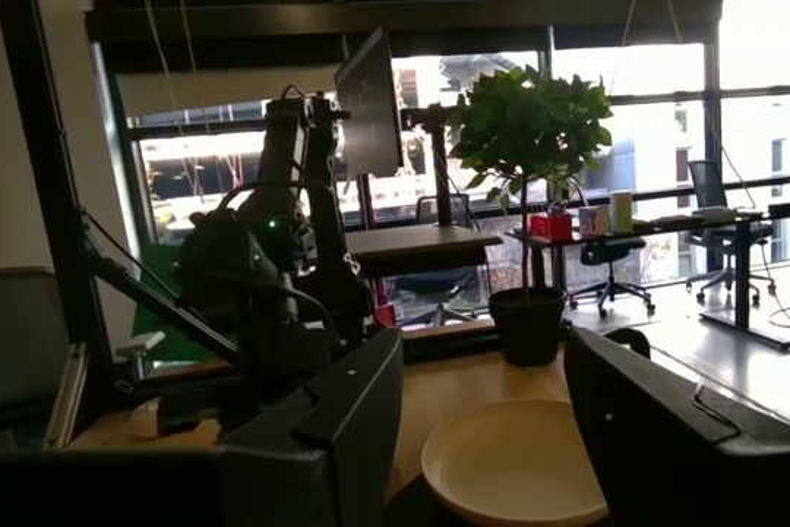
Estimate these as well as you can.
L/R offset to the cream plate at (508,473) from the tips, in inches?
right: 1.8 inches
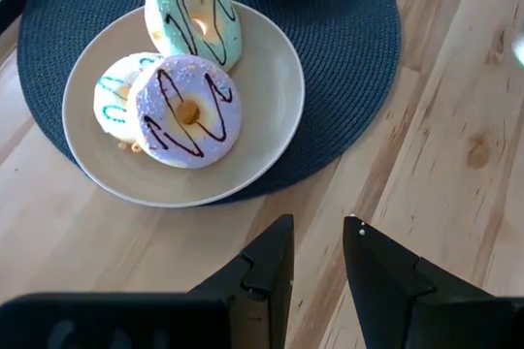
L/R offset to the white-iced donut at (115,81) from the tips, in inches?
left: 6.3 inches
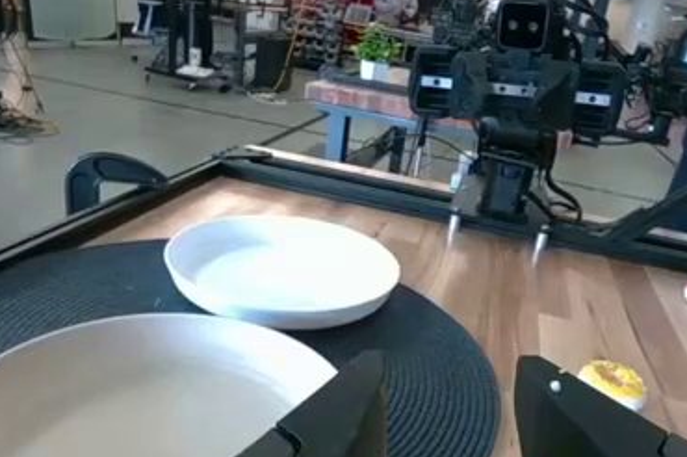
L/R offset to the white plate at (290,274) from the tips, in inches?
left: 4.6 inches
